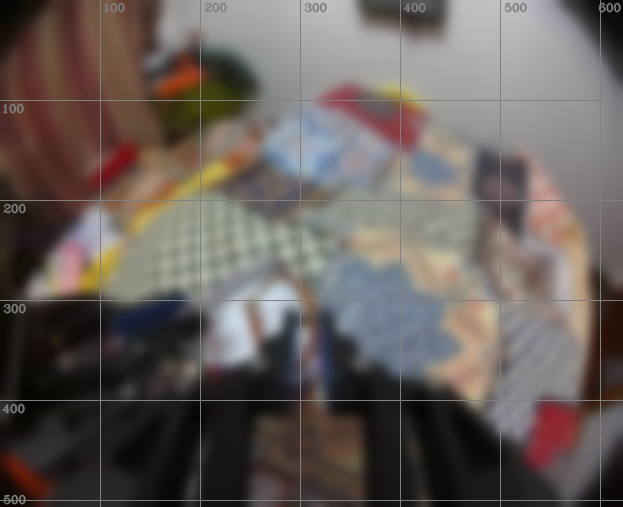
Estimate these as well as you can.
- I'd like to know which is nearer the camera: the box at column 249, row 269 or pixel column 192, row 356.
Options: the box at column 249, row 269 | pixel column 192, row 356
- pixel column 192, row 356
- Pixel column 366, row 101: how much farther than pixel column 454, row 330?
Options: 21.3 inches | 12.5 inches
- 12.5 inches
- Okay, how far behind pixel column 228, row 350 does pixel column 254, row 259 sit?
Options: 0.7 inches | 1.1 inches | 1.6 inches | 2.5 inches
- 2.5 inches
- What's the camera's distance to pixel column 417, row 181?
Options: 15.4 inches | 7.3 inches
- 15.4 inches
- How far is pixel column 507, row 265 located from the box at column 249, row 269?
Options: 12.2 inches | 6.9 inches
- 12.2 inches
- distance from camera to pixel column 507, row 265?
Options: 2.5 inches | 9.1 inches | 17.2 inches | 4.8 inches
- 9.1 inches
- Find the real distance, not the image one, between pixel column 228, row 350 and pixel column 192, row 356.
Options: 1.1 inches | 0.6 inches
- 1.1 inches
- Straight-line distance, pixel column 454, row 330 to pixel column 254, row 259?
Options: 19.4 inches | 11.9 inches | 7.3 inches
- 7.3 inches
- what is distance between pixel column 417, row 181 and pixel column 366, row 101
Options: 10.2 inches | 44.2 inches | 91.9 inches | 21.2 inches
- 10.2 inches
